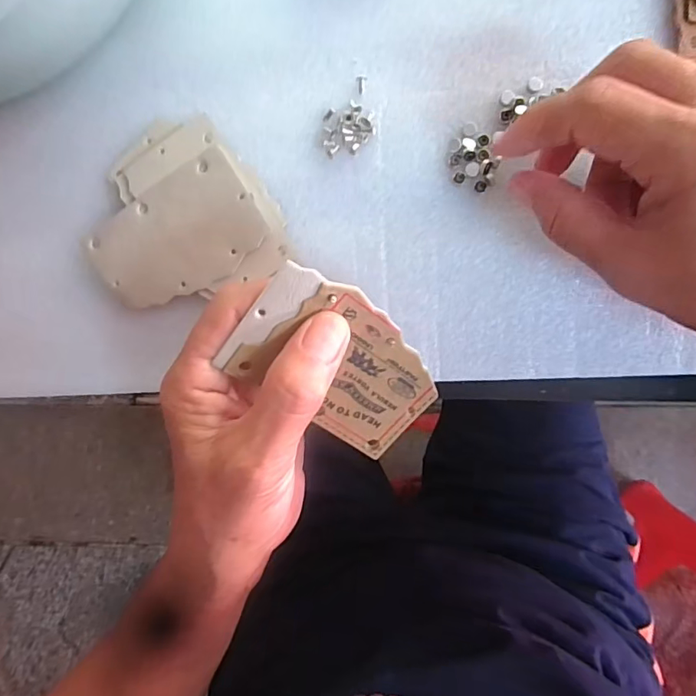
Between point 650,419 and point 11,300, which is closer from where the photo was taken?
point 11,300

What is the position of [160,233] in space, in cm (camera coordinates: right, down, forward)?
(-9.3, -5.7, 24.3)

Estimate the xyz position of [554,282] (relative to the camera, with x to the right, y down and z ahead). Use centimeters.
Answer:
(9.8, -3.1, 24.1)

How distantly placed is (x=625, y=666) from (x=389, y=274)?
12.94 inches

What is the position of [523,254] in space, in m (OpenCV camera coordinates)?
(0.084, -0.044, 0.242)

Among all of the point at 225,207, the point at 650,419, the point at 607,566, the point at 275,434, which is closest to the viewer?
the point at 275,434

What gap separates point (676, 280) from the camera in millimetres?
180

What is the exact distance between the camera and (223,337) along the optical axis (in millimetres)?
186

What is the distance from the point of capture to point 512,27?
0.800ft

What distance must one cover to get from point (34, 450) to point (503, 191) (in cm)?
110.9

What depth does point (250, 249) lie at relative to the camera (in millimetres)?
242

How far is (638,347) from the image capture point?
239 mm

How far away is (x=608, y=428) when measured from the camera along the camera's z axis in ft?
3.176

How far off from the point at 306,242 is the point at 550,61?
143 mm

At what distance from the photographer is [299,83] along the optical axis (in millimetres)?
249

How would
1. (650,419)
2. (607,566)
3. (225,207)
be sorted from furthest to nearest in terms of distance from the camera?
1. (650,419)
2. (607,566)
3. (225,207)

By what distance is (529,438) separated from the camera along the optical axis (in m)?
0.441

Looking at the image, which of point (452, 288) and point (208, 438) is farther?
point (452, 288)

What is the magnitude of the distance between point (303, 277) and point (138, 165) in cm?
13.1

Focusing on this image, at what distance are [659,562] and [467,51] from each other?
0.832m

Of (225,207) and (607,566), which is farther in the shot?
(607,566)

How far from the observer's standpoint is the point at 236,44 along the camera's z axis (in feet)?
0.823

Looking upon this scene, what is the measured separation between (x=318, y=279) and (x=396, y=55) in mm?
139
